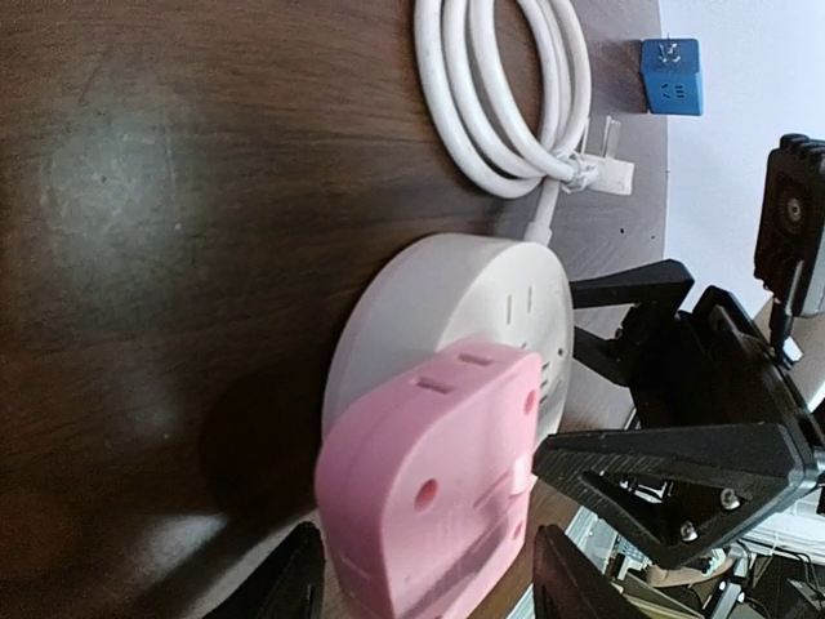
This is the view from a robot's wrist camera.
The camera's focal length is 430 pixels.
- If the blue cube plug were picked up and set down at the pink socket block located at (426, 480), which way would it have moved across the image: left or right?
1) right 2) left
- 2) left
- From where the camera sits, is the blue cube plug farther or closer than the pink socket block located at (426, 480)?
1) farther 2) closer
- 1) farther
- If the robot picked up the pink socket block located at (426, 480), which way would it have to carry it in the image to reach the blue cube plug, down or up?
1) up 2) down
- 1) up
